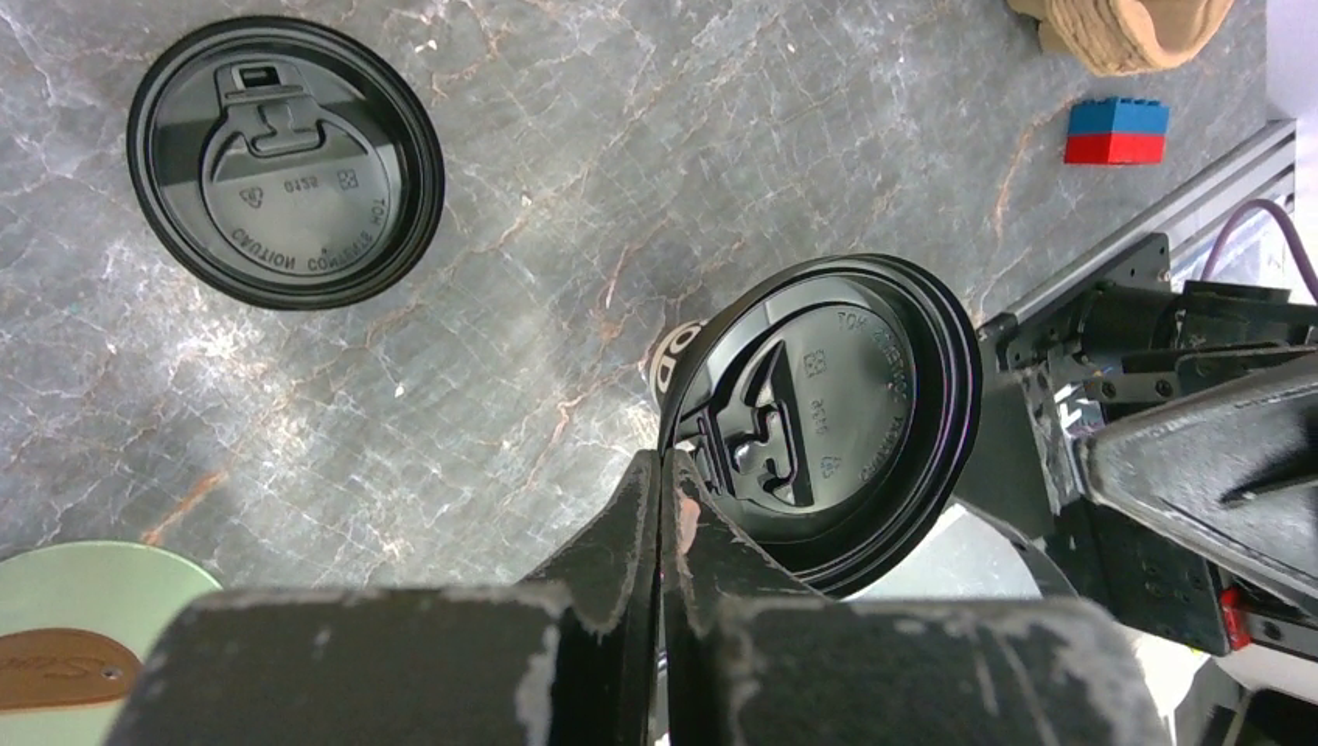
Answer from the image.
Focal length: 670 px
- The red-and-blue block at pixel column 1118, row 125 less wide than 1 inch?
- No.
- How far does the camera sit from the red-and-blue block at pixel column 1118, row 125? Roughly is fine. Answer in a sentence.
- I'd estimate 18 inches.
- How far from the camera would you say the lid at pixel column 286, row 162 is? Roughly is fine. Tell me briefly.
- 9 inches, roughly.
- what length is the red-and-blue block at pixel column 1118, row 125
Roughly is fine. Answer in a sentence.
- I'd say 3 inches.
